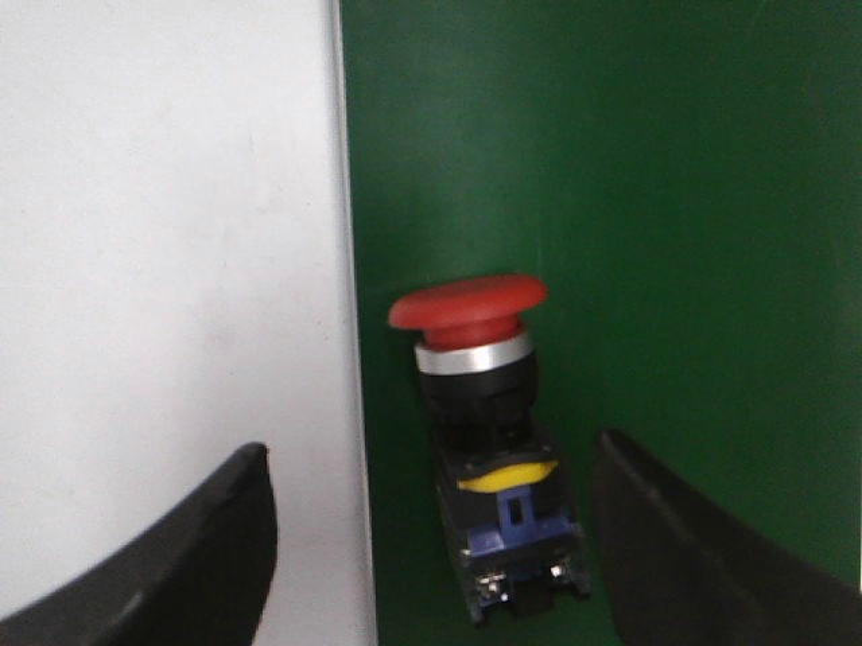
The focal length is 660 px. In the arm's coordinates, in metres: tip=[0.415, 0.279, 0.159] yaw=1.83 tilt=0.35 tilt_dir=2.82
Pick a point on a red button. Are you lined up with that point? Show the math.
Red button: at (472, 312)
Where the gripper would land: (392, 408)
Offset right in the picture ≈ 0.016 m
Offset up in the picture ≈ 0.028 m
Picture right, in the arm's axes = (cos(yaw), sin(yaw)) = (cos(1.83), sin(1.83)) = (-0.256, 0.967)
Picture up, in the arm's axes = (-sin(yaw), cos(yaw)) = (-0.967, -0.256)
Move = offset right * picture right + offset up * picture up = 0.016 * (-0.256, 0.967) + 0.028 * (-0.967, -0.256) = (-0.031, 0.008) m
Target = tip + move = (0.415, 0.279) + (-0.031, 0.008) = (0.384, 0.287) m
Length of the move = sqrt((-0.031)^2 + 0.008^2) = 0.032 m
Lined up (within 0.02 m)? 0.032 >= 0.02, so no
